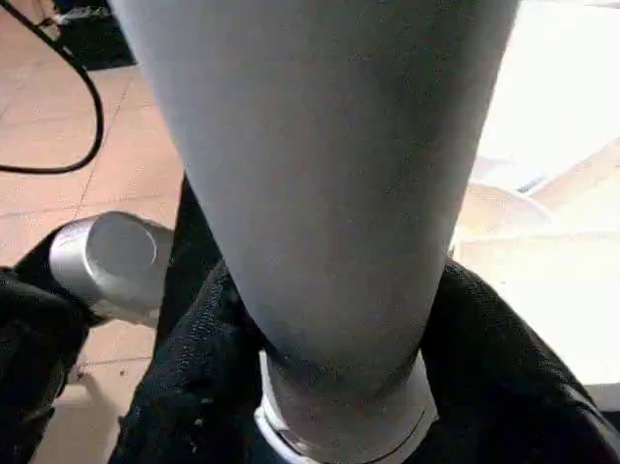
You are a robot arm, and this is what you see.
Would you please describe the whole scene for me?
A large, smooth grey cylindrical part fills the middle of the view, with dark, textured material on both sides of its lower end. To the left, a smaller silver-grey rounded part and a black cable can be seen against a tiled floor. The right side is brightly lit, with pale surfaces that are partly washed out.
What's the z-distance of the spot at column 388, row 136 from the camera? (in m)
0.044
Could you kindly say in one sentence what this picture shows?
The picture shows a close view of a big grey cylindrical part flanked by dark, textured material, with a tiled floor on the left and bright, pale surfaces on the right.
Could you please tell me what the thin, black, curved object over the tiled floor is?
It looks like a black cable or cord.
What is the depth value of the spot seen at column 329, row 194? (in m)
0.049
